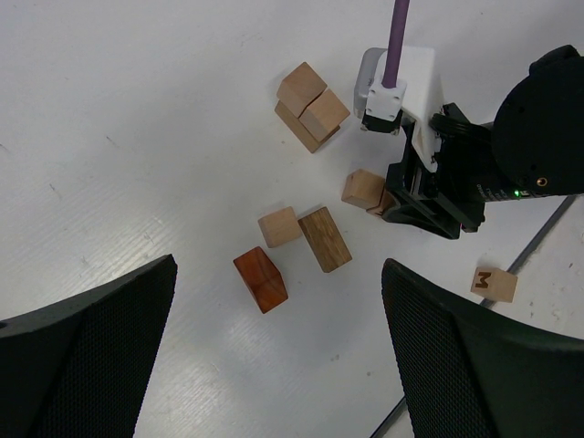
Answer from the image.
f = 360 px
Hauling the tan cube at pixel [280, 227] over to the letter, which side of the tan cube at pixel [280, 227] is the leading side, left or right?
Options: right | left
right
If the gripper were directly over the reddish block at pixel [260, 280] but should be over the letter, which way should it shift to correct the error, right or left?
Options: left | right
right
